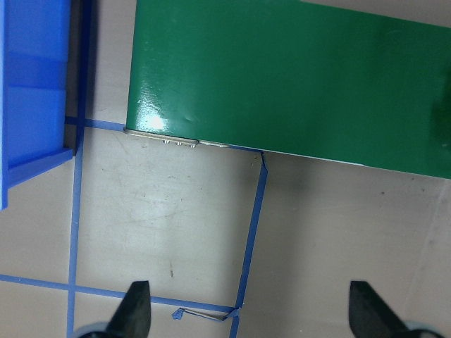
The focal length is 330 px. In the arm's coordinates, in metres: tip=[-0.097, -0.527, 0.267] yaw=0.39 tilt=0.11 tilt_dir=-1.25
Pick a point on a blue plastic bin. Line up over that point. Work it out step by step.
Blue plastic bin: pixel (33, 24)
Spot straight below the gripper: (238, 168)
Error right in the image ≈ -0.198 m
Error up in the image ≈ 0.163 m
Image right, in the arm's axes = (cos(yaw), sin(yaw)) = (cos(0.39), sin(0.39)) = (0.925, 0.380)
Image up, in the arm's axes = (-sin(yaw), cos(yaw)) = (-0.380, 0.925)
Move = error right × image right + error up × image up = -0.198 × (0.925, 0.380) + 0.163 × (-0.380, 0.925) = (-0.245, 0.076) m
Target = tip + move = (-0.097, -0.527) + (-0.245, 0.076) = (-0.342, -0.451) m
Length of the move = √((-0.245)² + 0.076²) = 0.257 m
Lined up before the move (within 0.02 m)? 0.257 ≥ 0.02, so no
